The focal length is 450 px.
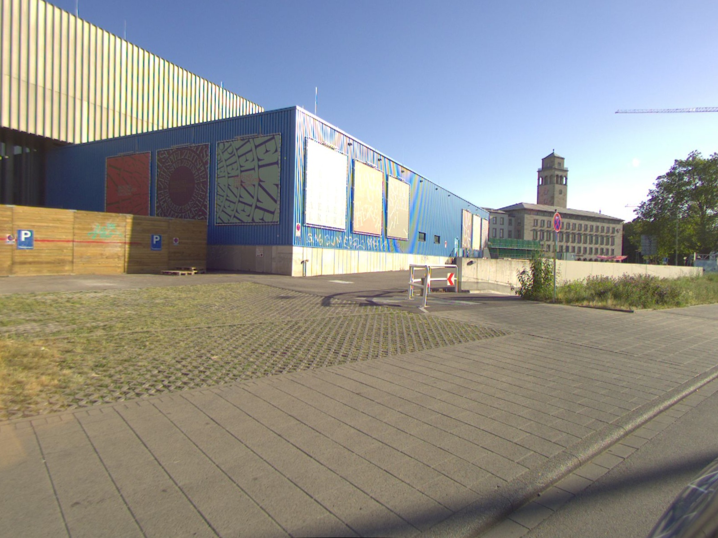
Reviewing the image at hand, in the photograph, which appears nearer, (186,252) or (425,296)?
(425,296)

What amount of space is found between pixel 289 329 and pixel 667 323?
902 centimetres

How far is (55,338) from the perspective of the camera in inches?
232

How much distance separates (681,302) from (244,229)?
18.9m

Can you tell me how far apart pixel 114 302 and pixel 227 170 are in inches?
593

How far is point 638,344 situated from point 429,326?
11.8ft

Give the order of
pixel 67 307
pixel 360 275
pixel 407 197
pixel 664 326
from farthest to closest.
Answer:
pixel 407 197 → pixel 360 275 → pixel 664 326 → pixel 67 307

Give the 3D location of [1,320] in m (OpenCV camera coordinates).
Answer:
(-5.85, 0.82, 7.09)

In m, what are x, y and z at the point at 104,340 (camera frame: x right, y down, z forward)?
(-3.45, 0.93, 5.92)

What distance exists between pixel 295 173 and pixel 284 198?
1.31 m

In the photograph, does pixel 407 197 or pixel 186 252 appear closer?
pixel 186 252

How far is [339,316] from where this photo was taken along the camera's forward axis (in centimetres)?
918

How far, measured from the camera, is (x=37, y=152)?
32.7m

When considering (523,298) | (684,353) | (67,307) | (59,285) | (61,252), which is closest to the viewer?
(684,353)

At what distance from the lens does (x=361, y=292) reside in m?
15.4

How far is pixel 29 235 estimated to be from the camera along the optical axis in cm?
1611

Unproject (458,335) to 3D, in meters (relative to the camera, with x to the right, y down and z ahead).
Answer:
(1.77, 1.14, 8.06)

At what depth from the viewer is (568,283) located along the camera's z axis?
54.4 feet

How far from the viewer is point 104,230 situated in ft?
59.4

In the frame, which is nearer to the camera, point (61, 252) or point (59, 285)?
point (59, 285)

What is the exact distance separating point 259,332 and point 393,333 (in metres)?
2.29

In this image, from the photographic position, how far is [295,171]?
2189 centimetres

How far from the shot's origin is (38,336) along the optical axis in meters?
5.85
